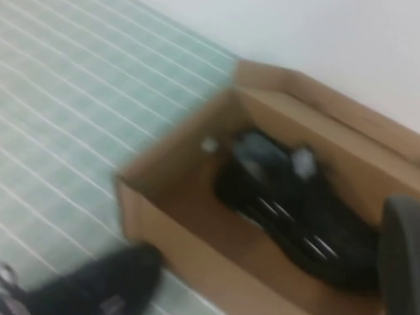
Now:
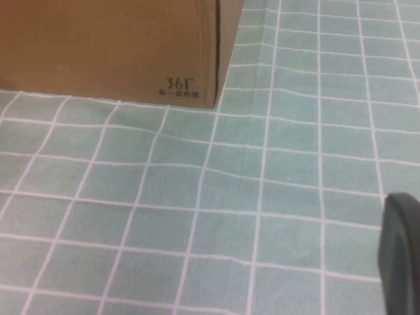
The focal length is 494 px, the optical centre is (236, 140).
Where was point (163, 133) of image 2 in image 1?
out of view
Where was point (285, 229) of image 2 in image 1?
out of view
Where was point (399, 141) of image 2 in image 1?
out of view
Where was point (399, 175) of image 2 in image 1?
out of view
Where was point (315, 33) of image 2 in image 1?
hidden
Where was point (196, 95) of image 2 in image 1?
out of view
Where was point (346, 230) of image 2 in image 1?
out of view
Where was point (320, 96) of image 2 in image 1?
out of view
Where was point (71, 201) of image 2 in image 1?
out of view
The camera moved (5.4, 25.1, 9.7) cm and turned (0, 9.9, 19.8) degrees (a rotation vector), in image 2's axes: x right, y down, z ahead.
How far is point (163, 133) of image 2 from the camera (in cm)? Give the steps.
Match in image 1: out of view, so can't triangulate
Depth by eye ≈ 43.3 cm
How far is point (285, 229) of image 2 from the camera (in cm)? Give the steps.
Match in image 1: out of view, so can't triangulate
Depth by eye ≈ 35.9 cm
